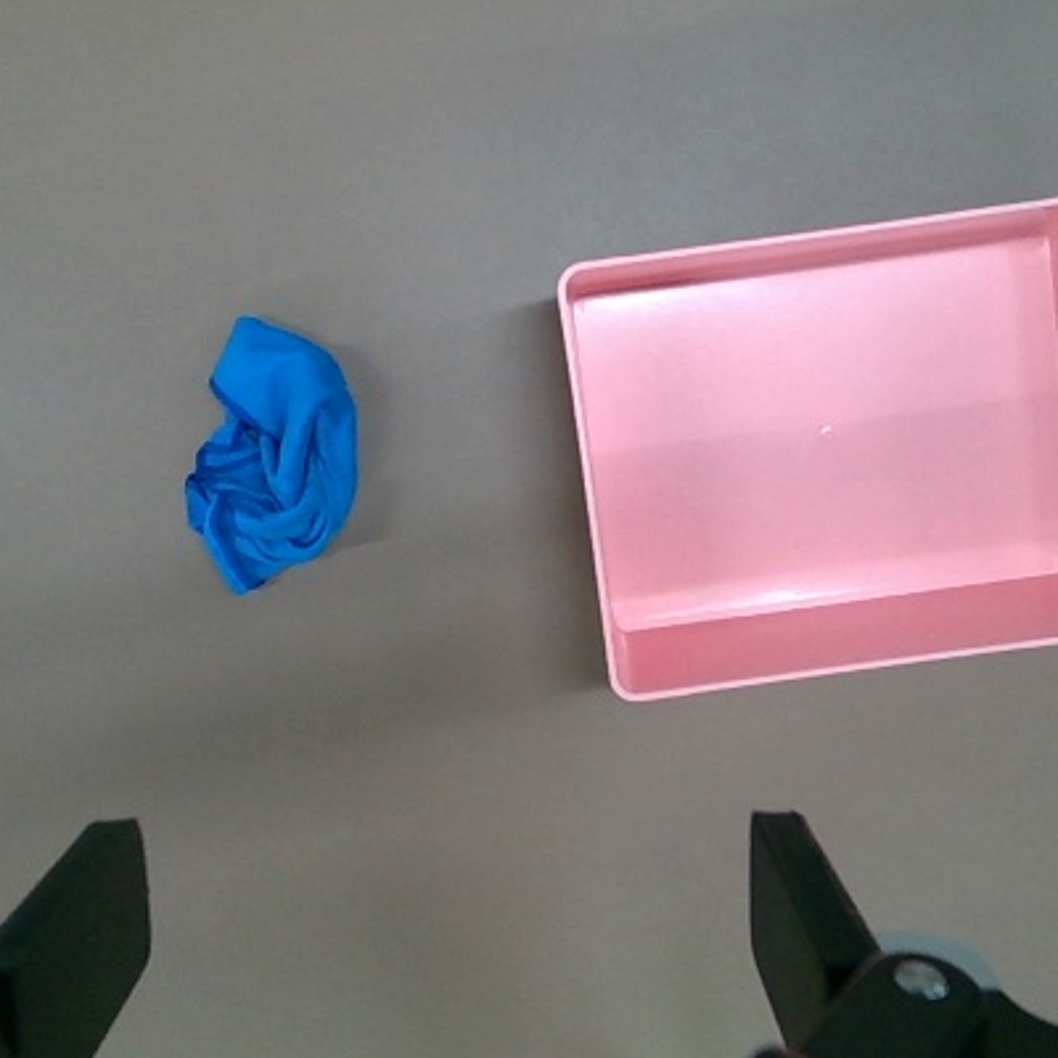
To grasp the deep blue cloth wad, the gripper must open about 98 millimetres.
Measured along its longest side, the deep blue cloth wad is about 163 millimetres.
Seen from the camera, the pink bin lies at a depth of 641 millimetres.
